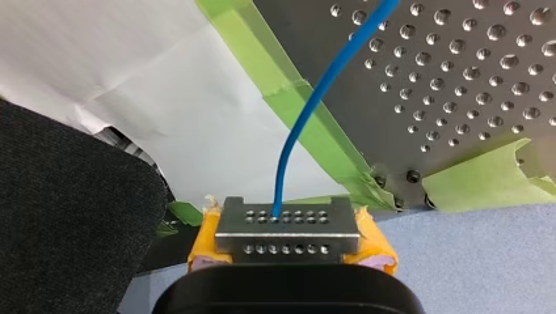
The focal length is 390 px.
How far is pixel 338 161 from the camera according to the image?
336 mm

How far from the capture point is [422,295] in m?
0.400

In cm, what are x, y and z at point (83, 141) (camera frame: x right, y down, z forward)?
(-24.8, -3.3, 50.0)

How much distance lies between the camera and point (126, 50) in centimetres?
34.1

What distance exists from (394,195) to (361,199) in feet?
0.127

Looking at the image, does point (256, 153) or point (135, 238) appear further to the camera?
point (135, 238)

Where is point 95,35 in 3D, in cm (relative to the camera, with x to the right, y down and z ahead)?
(-16.0, -11.5, 34.4)

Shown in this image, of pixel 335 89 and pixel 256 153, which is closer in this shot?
pixel 335 89

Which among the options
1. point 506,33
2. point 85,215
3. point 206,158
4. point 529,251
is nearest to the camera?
point 506,33

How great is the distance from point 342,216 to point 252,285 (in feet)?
0.143

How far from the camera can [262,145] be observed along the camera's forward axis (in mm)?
358

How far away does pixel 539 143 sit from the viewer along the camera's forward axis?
0.251 metres

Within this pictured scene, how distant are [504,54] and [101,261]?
43.8 centimetres

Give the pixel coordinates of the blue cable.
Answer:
(315,98)

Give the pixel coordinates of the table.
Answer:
[460, 79]

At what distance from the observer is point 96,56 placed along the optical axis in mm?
371

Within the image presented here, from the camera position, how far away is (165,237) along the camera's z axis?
2.015ft

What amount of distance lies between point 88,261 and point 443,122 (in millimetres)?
398

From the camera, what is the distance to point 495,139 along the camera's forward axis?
0.261 meters
